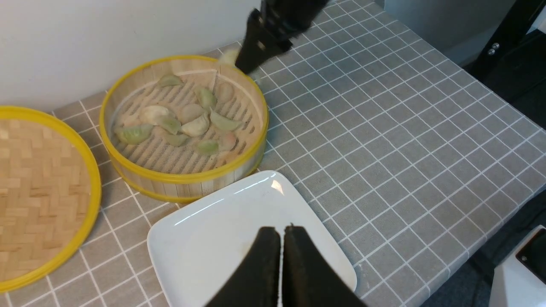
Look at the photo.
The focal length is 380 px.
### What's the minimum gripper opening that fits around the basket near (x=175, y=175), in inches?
About 10.1 inches.

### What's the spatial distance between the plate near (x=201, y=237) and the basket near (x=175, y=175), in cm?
About 9.8 centimeters.

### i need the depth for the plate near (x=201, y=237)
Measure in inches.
About 21.7 inches.

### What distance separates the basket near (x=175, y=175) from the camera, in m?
About 0.529 meters.

